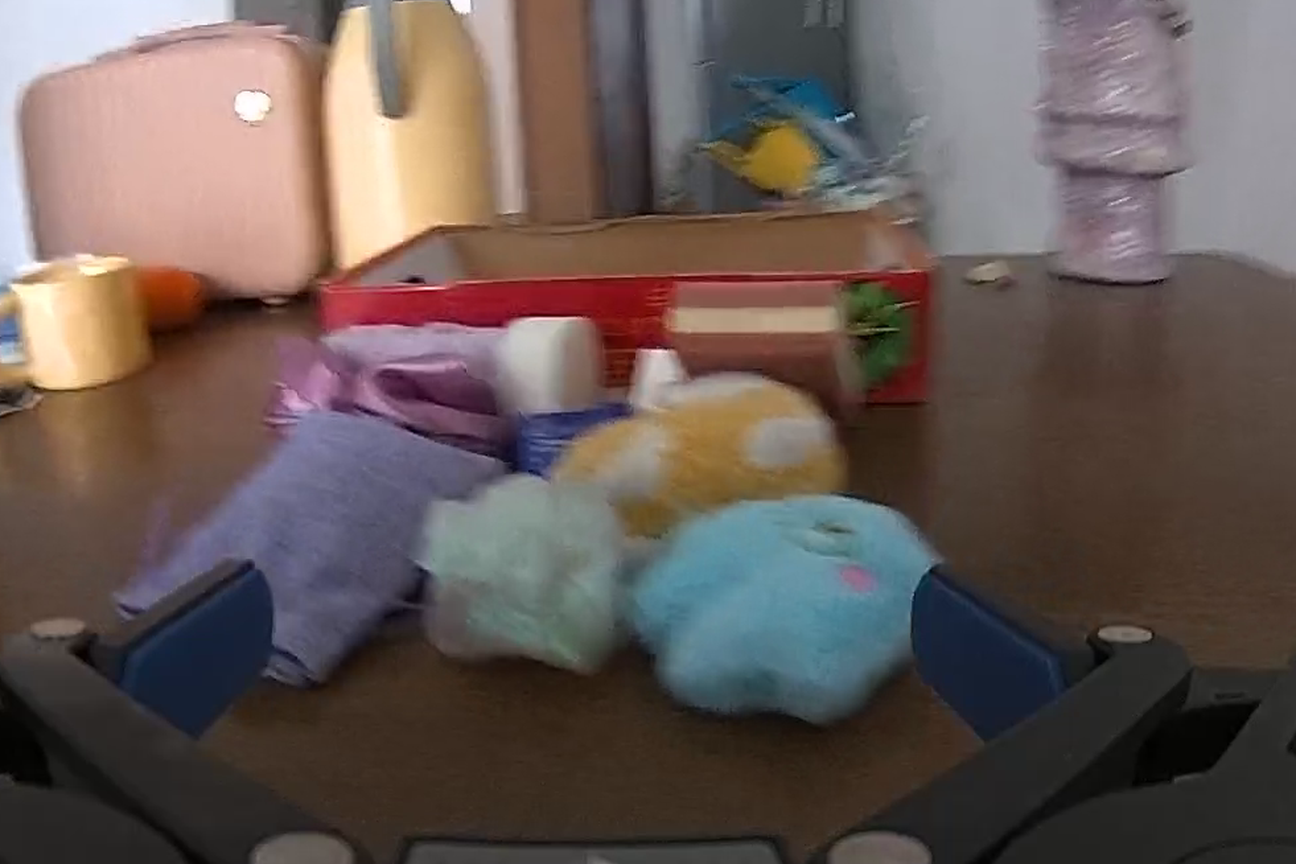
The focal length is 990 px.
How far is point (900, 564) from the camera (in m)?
0.265
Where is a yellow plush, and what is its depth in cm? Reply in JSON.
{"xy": [706, 449], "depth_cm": 33.3}
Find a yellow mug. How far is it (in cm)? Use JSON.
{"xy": [72, 324], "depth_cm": 61.8}
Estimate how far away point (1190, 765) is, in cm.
7.9
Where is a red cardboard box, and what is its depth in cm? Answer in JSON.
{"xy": [540, 297], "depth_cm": 51.0}
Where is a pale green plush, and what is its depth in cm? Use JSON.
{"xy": [521, 575], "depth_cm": 28.2}
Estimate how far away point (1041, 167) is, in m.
1.502
